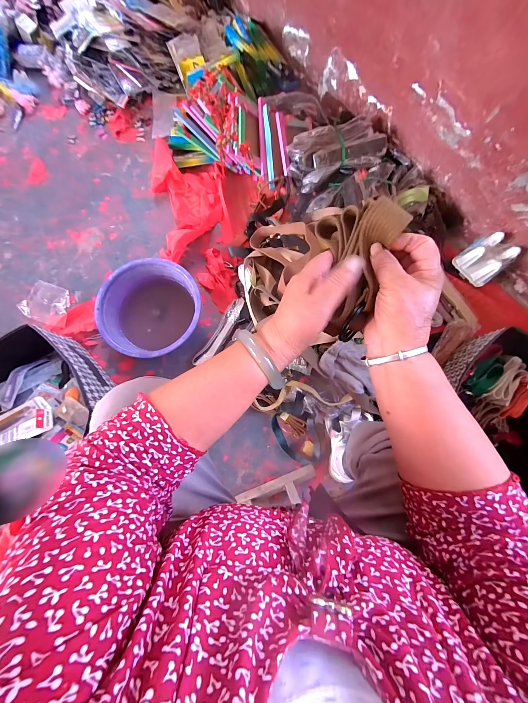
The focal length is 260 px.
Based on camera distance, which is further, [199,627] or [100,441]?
[100,441]

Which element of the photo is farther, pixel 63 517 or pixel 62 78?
pixel 62 78

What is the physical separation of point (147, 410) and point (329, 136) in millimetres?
967

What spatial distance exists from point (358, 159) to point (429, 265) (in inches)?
30.89

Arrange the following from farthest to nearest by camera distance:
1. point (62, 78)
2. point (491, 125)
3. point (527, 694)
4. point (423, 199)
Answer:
point (62, 78), point (423, 199), point (491, 125), point (527, 694)

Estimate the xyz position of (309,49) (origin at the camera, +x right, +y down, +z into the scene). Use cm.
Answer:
(16.6, -109.6, 94.5)

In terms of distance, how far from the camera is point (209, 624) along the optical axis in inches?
6.85

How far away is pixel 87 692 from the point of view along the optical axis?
0.407ft

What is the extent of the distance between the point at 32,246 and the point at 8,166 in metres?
0.341

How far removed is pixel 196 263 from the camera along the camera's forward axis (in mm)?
880

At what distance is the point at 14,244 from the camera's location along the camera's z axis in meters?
0.884

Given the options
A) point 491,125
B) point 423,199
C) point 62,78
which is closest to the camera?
point 491,125

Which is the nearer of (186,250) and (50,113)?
(186,250)

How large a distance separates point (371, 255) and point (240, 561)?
12.41 inches

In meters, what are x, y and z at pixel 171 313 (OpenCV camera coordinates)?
(-0.296, -0.123, 0.834)

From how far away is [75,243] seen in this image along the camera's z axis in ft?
2.982

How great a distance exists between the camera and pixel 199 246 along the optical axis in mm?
908

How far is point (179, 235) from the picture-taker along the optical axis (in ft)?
2.744

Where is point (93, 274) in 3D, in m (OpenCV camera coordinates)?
(-0.571, -0.260, 0.874)

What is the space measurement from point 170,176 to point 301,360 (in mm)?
814

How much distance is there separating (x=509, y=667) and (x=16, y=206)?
1.459 meters

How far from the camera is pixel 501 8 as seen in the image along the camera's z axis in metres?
0.548

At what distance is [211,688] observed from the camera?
0.476ft
